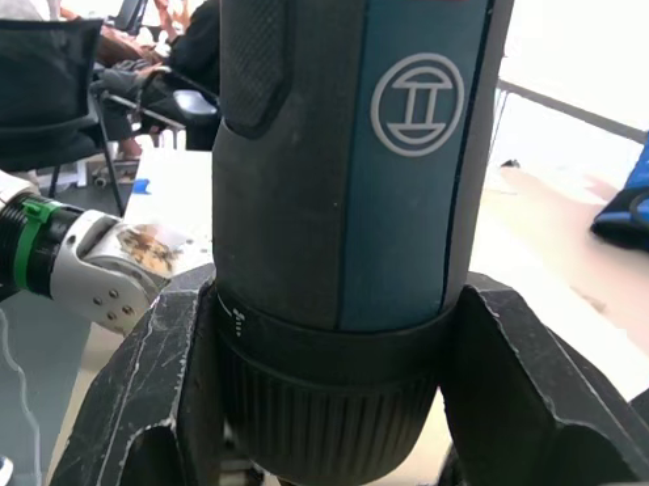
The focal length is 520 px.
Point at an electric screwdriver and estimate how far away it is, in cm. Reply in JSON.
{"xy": [365, 20], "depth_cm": 5.7}
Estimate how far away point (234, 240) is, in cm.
7.2
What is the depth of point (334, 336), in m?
0.070
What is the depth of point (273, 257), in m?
0.068
